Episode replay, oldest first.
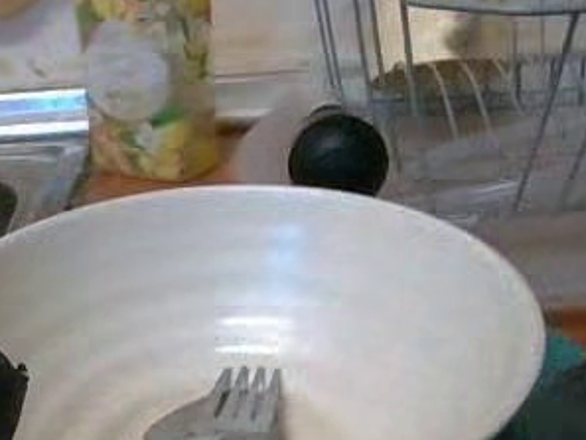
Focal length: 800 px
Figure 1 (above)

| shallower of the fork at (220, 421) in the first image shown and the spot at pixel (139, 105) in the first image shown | the fork at (220, 421) in the first image shown |
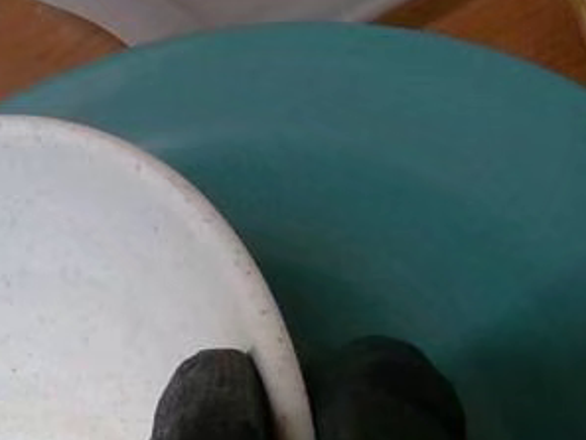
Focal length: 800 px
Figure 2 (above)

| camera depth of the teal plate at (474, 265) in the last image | 15 centimetres |
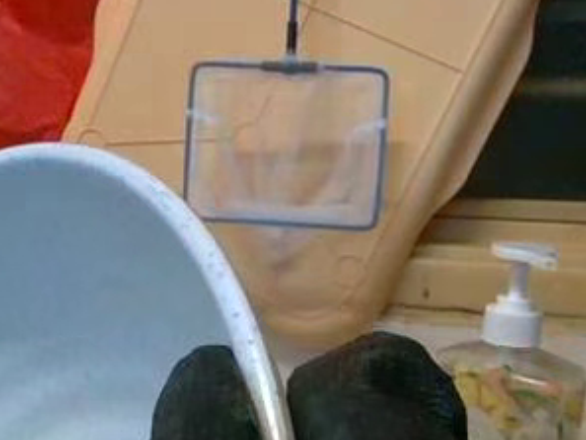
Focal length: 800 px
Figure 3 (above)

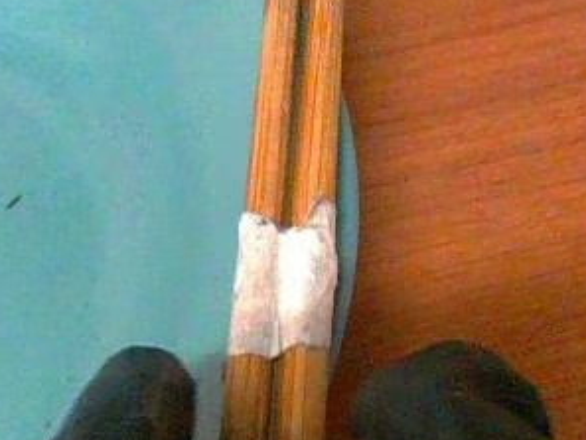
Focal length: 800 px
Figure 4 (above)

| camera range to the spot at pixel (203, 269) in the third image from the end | 10 centimetres |
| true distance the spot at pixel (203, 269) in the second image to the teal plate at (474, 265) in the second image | 6 centimetres |
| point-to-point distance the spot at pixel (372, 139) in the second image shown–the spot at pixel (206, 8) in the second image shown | 10 centimetres |
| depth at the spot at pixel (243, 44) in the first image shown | 60 centimetres |
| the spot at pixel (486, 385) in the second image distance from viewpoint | 13 centimetres |
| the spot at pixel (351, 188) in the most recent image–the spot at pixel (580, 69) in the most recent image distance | 8 centimetres |
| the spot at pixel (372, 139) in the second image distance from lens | 17 centimetres |
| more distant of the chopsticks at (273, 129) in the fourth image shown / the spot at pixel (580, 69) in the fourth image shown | the spot at pixel (580, 69) in the fourth image shown |
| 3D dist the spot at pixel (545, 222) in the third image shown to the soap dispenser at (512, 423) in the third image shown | 22 centimetres |
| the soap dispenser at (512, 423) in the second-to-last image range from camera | 41 centimetres |
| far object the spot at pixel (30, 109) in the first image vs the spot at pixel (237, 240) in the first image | the spot at pixel (30, 109) in the first image |
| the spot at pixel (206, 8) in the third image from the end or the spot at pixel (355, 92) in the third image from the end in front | the spot at pixel (355, 92) in the third image from the end |
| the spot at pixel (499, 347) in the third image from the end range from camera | 13 centimetres |
